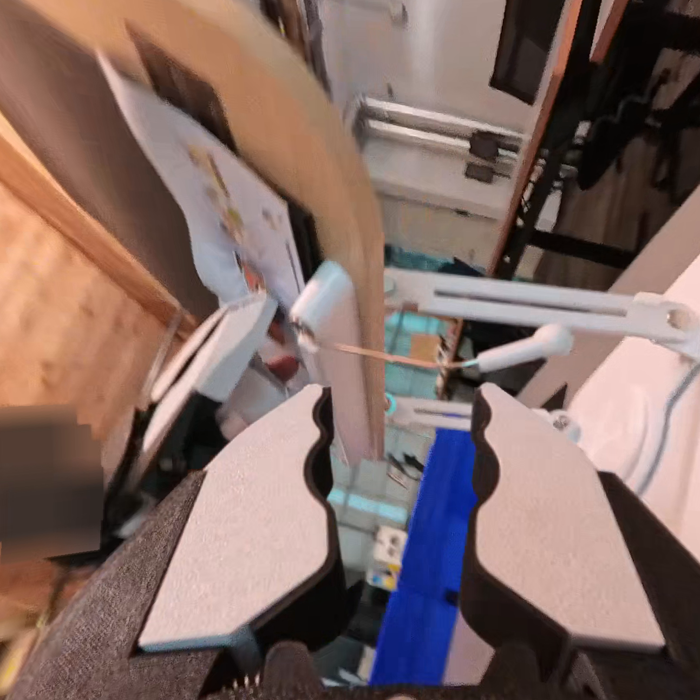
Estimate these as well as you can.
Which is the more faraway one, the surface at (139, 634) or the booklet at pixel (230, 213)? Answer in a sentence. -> That would be the booklet at pixel (230, 213).
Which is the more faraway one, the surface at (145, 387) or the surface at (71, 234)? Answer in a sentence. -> That would be the surface at (145, 387).
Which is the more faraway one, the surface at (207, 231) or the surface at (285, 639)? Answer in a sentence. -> That would be the surface at (207, 231).
